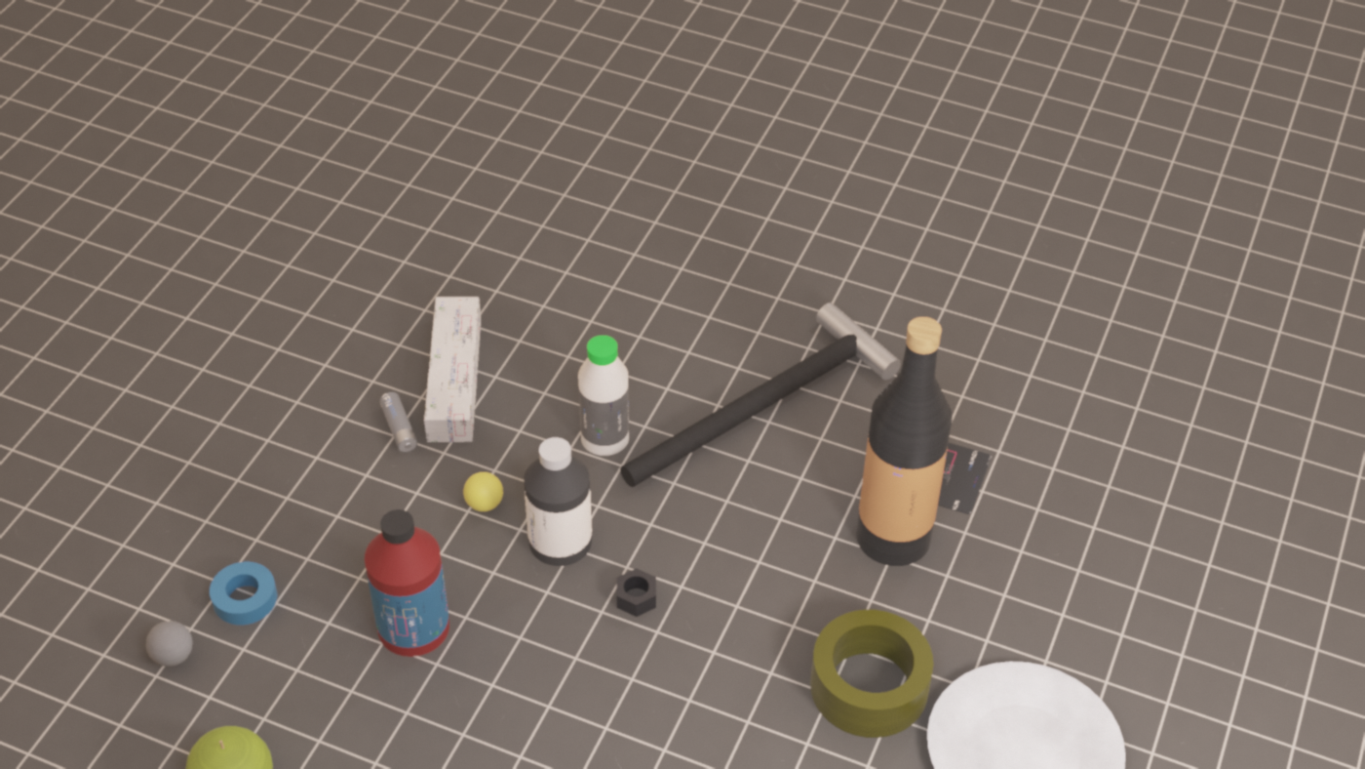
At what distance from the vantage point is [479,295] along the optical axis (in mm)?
2162

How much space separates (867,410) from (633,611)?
0.366 m

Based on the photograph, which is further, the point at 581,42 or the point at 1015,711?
the point at 581,42

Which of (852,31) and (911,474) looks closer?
(911,474)

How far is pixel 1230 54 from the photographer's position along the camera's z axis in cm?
247.5

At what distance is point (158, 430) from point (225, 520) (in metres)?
0.150

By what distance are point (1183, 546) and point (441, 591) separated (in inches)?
29.36

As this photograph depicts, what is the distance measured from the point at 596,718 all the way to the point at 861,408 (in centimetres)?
47.7

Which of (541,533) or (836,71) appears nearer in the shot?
(541,533)

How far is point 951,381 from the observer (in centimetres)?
208.0

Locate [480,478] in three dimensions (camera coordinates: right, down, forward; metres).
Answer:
(-0.204, 0.095, 1.928)

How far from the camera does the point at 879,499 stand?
1845 millimetres

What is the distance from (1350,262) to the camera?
221.4 centimetres

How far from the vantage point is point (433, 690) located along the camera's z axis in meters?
1.804

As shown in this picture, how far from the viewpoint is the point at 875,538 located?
1.889 metres

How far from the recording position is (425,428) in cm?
199.6

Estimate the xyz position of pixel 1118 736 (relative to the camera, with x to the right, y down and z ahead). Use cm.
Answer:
(40.2, 32.4, 175.7)
